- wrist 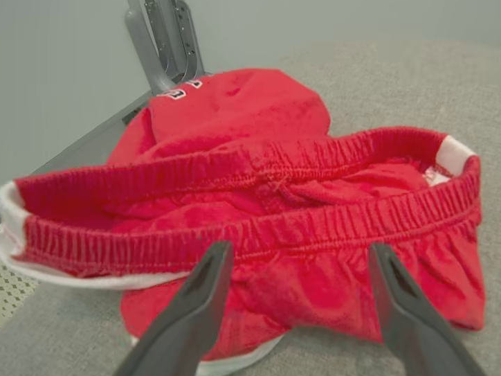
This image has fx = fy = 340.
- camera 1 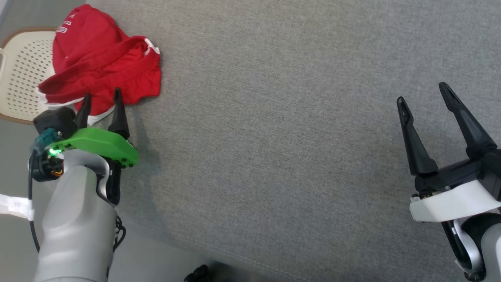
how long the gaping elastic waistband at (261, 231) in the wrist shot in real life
About 18.5 centimetres.
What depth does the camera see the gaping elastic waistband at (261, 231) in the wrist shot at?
About 13.0 centimetres from the camera.
